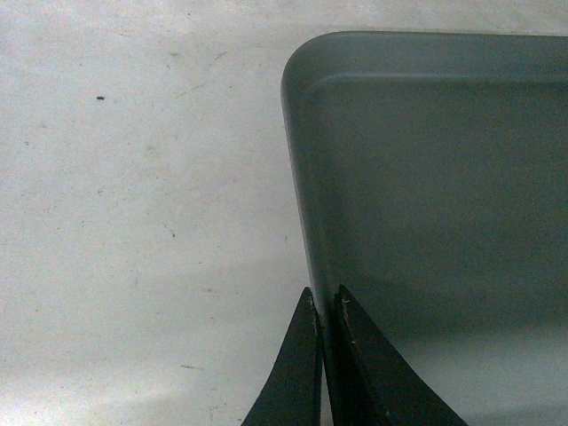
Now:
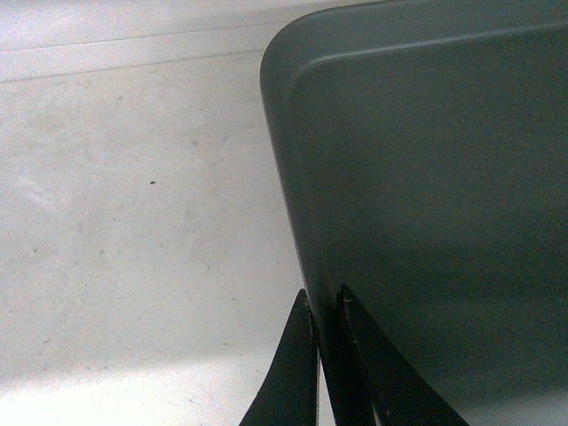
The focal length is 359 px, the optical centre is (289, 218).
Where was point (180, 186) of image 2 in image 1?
[143, 109]
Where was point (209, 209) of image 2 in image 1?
[185, 148]
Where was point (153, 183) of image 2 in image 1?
[100, 99]
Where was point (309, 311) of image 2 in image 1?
on the gripper
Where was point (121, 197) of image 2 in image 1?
[45, 112]
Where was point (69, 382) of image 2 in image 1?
out of view
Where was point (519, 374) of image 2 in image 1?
out of view
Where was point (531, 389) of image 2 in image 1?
out of view
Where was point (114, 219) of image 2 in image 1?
[26, 143]
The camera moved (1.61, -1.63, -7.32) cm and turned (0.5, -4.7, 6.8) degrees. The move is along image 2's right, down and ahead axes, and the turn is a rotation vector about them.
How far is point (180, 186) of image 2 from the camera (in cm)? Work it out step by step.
In image 1: (143, 109)
Lens distortion: small
Corrected for the turn = (143, 109) rotated by (-0.5, 4.7, -6.8) degrees = (165, 131)
Parallax in y = 131 − 186 = -55 px
Pixels from centre = 131 − 218 = -87 px
Depth = (focal length × move down − pixels from centre × move ahead) ÷ parallax = (359 × (-1.63) − (-87) × (-7.32)) ÷ (-55) = (-585.17 − 636.84) ÷ (-55) = -1222.01 ÷ (-55) = 22.2 cm
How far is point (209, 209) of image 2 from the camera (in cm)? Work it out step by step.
In image 1: (185, 148)
Lens distortion: small
Corrected for the turn = (185, 148) rotated by (-0.5, 4.7, -6.8) degrees = (209, 163)
Parallax in y = 163 − 209 = -46 px
Pixels from centre = 163 − 218 = -55 px
Depth = (focal length × move down − pixels from centre × move ahead) ÷ parallax = (359 × (-1.63) − (-55) × (-7.32)) ÷ (-46) = (-585.17 − 402.6) ÷ (-46) = -987.77 ÷ (-46) = 21.5 cm
